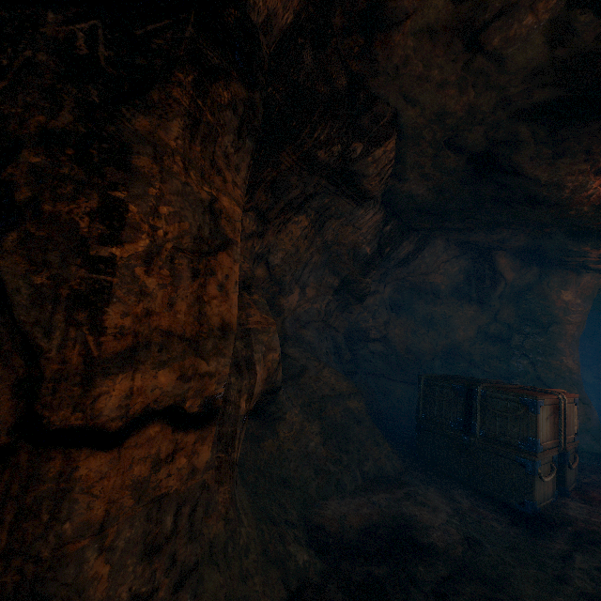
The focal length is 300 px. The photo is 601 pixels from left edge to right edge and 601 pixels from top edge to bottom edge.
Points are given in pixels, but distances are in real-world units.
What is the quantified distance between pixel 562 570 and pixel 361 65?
5843mm

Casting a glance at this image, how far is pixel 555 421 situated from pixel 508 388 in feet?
2.63

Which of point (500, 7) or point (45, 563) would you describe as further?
point (500, 7)

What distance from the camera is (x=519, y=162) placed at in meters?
4.12

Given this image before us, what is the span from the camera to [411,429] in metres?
8.33

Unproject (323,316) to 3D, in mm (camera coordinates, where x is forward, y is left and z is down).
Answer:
(7305, -559, 399)

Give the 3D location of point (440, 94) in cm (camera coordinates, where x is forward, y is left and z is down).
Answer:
(344, -161, -236)

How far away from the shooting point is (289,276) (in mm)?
5605

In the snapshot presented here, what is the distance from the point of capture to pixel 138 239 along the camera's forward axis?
1.56 meters

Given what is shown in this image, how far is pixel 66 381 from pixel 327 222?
4488mm

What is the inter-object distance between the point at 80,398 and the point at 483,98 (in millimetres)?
4622

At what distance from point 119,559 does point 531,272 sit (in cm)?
1083

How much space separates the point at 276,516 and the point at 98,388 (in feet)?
9.47

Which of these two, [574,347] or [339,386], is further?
[574,347]

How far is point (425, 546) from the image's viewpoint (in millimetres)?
3521

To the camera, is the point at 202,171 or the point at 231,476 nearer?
the point at 202,171

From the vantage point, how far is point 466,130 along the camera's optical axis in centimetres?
398

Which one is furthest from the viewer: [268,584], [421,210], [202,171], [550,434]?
[421,210]

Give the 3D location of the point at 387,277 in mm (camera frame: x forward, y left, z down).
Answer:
(8484, -2453, -650)

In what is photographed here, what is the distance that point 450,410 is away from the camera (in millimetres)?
5711

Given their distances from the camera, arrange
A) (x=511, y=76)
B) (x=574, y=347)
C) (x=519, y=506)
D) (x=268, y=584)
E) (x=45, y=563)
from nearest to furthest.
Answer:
(x=45, y=563), (x=268, y=584), (x=511, y=76), (x=519, y=506), (x=574, y=347)

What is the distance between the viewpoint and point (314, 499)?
13.6 ft

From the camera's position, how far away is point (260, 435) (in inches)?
173
